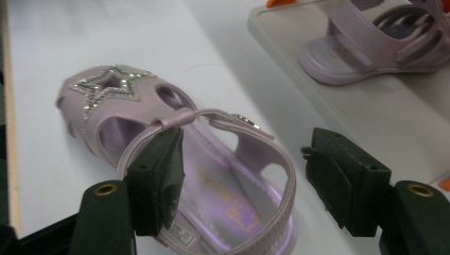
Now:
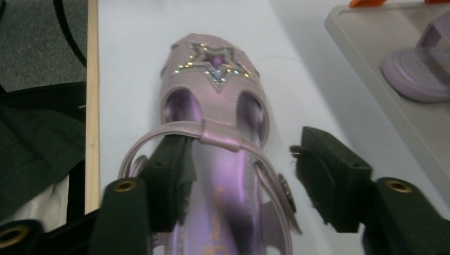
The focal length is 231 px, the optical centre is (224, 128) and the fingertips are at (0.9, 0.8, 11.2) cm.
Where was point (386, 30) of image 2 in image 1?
[303, 23]
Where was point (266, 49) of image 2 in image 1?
[191, 59]
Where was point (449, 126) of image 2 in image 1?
[363, 103]
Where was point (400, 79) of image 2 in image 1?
[314, 67]
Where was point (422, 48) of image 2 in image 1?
[331, 36]
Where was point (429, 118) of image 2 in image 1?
[346, 99]
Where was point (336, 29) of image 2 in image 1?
[257, 29]
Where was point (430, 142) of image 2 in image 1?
[348, 121]
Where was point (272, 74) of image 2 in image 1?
[198, 82]
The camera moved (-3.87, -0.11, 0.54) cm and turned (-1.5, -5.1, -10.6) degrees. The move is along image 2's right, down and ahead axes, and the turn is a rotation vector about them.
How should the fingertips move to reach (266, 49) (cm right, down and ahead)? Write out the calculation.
Match in image 1: (191, 59)
Lens distortion: small
With the camera's turn undone = (191, 59) rotated by (1.5, 5.1, 10.6) degrees = (225, 50)
Parallax in x = 225 - 266 = -41 px
Pixels from centre = 225 - 224 = 1 px
Depth = (focal length * move right - pixels from centre * move ahead) / parallax = (231 * (-3.87) - 1 * 0.54) / (-41) = (-893.97 - 0.54) / (-41) = -894.51 / (-41) = 21.8 cm
Right of the camera = (x - centre x) * depth / focal length = (266 - 224) * 21.8 / 231 = 4.0 cm
Down from the camera = (y - centre y) * depth / focal length = (49 - 128) * 21.8 / 231 = -7.5 cm
From the fingertips = (right, down, depth) - fingertips = (4.0, -7.5, 21.8) - (0.9, 0.8, 11.2) = (3.1, -8.3, 10.6) cm
Between the fingers? no
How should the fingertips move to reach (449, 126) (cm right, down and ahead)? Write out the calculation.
Match in image 1: (363, 103)
Lens distortion: small
With the camera's turn undone = (363, 103) rotated by (1.5, 5.1, 10.6) degrees = (396, 125)
Parallax in x = 396 - 449 = -53 px
Pixels from centre = 396 - 224 = 172 px
Depth = (focal length * move right - pixels from centre * move ahead) / parallax = (231 * (-3.87) - 172 * 0.54) / (-53) = (-893.97 - 92.88) / (-53) = -986.85 / (-53) = 18.6 cm
Right of the camera ≈ 18.3 cm
Down from the camera ≈ -0.1 cm
From the fingertips = (right, down, depth) - fingertips = (18.3, -0.1, 18.6) - (0.9, 0.8, 11.2) = (17.4, -0.9, 7.4) cm
Between the fingers? no
